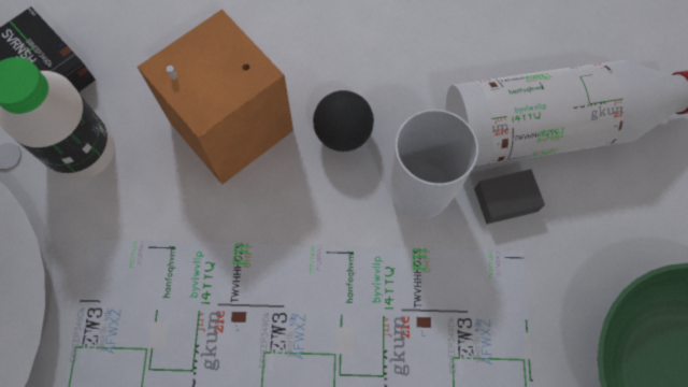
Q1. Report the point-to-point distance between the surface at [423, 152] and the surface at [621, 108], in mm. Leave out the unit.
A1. 131

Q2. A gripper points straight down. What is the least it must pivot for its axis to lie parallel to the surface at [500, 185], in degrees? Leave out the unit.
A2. 90

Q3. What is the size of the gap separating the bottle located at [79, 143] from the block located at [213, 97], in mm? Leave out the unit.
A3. 42

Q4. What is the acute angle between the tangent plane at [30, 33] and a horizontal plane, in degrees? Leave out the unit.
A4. 0

